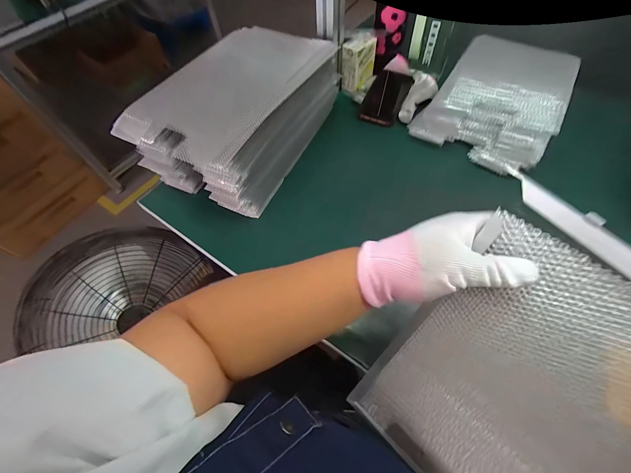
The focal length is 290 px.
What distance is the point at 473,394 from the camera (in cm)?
28.9

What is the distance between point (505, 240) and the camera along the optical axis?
0.243 meters

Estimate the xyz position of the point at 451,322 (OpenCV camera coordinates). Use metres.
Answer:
(0.135, 0.086, 0.291)

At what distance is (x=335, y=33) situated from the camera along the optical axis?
1.879 ft

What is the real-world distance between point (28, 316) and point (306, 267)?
0.752 metres

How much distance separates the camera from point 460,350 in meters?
0.291

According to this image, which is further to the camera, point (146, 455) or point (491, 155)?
point (491, 155)

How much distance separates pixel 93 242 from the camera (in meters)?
0.690

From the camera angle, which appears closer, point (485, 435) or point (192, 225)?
point (485, 435)

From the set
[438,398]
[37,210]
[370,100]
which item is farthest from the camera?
[37,210]

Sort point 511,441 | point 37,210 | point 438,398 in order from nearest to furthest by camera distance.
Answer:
1. point 511,441
2. point 438,398
3. point 37,210

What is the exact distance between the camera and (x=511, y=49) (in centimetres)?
63.3

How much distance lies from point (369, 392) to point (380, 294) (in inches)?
8.51

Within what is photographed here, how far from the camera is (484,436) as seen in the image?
0.292 m

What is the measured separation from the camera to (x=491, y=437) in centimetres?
28.7

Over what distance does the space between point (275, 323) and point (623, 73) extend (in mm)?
1205

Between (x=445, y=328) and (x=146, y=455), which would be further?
(x=445, y=328)

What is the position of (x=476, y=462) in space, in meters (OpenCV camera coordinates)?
(0.169, 0.237, 0.308)

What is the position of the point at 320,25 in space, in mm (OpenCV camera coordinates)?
(10, -412, 573)

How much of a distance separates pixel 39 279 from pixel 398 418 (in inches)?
29.65

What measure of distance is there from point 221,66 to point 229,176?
0.891 ft

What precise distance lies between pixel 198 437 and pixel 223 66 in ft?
1.946

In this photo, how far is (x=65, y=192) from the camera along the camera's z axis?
4.305 feet
